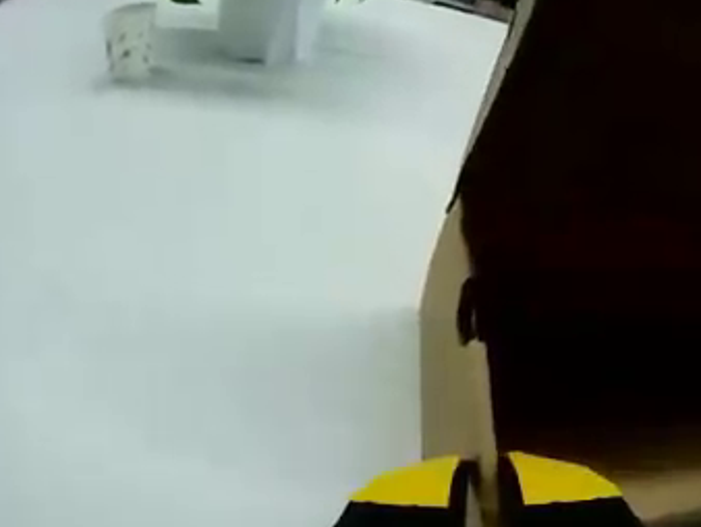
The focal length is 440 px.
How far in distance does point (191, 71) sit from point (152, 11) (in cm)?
9.7

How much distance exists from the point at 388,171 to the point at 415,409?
212 mm

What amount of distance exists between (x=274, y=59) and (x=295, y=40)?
3.4 cm

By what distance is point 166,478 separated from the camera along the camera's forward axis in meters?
0.177

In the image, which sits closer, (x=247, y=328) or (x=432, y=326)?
(x=432, y=326)

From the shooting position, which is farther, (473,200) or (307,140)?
(307,140)

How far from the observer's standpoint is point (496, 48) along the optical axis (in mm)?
705

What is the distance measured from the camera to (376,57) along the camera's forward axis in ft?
1.843

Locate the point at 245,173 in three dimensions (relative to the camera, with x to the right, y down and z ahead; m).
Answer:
(-0.086, -0.069, 0.339)

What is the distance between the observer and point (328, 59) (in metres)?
0.534

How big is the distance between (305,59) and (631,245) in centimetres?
47.0

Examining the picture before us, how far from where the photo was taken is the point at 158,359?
0.220 metres

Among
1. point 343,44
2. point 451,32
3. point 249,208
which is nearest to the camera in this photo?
point 249,208

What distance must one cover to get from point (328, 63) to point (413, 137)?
20.0 centimetres

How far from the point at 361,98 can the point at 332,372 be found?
1.078 feet

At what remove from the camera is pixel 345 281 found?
271 mm

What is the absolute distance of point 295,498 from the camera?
0.582 feet

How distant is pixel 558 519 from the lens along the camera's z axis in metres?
0.069

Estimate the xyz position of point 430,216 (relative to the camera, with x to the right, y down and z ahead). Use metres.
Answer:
(0.059, -0.035, 0.324)

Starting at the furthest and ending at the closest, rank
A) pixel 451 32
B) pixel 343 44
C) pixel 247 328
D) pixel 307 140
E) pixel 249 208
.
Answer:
pixel 451 32
pixel 343 44
pixel 307 140
pixel 249 208
pixel 247 328

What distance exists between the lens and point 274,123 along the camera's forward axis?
399 millimetres

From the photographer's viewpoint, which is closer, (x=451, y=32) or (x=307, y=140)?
(x=307, y=140)

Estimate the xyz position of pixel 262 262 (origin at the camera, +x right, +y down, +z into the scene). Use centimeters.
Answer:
(-5.6, -0.1, 27.5)
